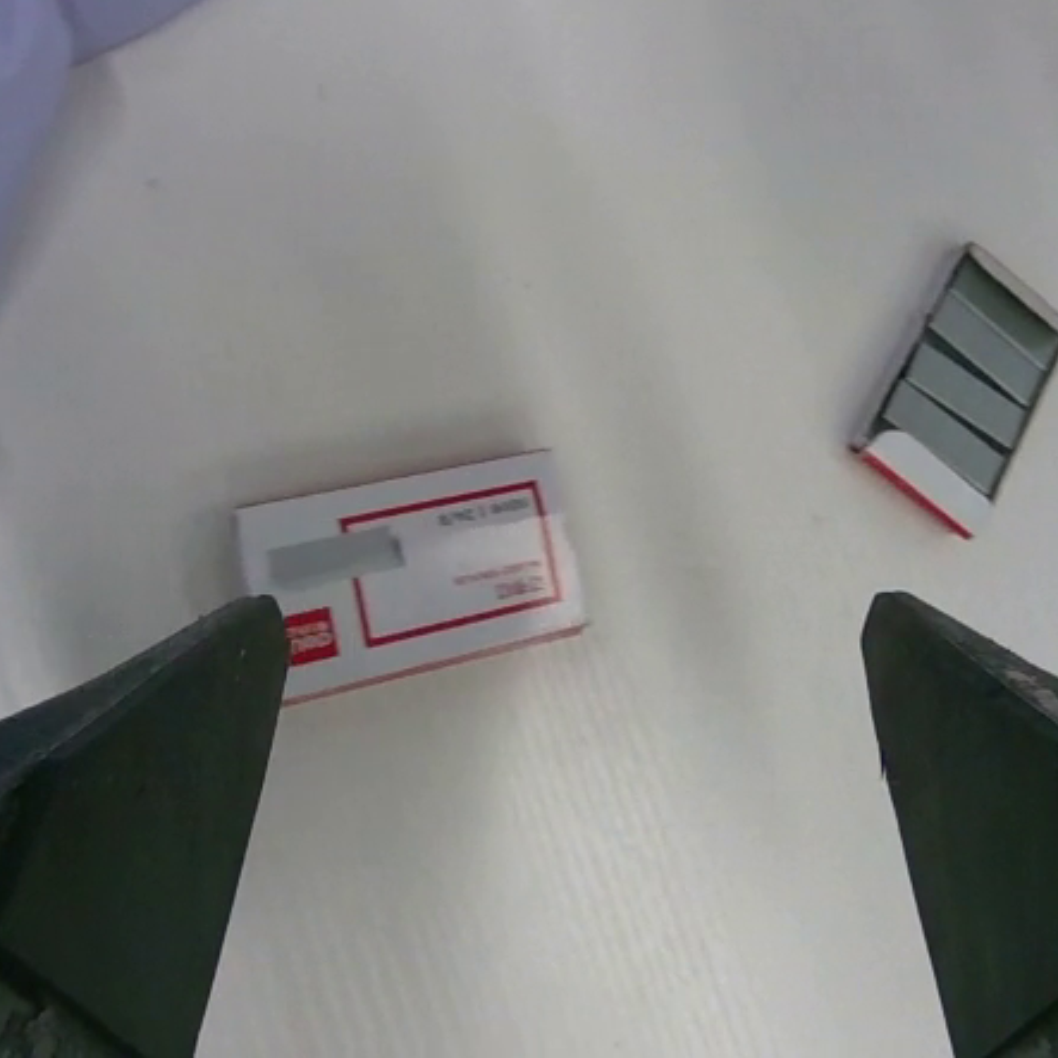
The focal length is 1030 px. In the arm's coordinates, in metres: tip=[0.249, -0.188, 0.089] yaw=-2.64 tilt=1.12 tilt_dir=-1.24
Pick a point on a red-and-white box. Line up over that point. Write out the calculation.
Red-and-white box: at (411, 567)
Spot straight below the gripper: (467, 646)
Error right in the image ≈ -0.012 m
Error up in the image ≈ 0.016 m
Image right, in the arm's axes = (cos(yaw), sin(yaw)) = (cos(-2.64), sin(-2.64)) = (-0.877, -0.481)
Image up, in the arm's axes = (-sin(yaw), cos(yaw)) = (0.481, -0.877)
Move = error right × image right + error up × image up = -0.012 × (-0.877, -0.481) + 0.016 × (0.481, -0.877) = (0.018, -0.008) m
New position = tip + move = (0.249, -0.188) + (0.018, -0.008) = (0.267, -0.196) m
Length of the move = √(0.018² + (-0.008)²) = 0.01970 m
Already lined up (within 0.02 m)? 0.01970 < 0.02, so yes
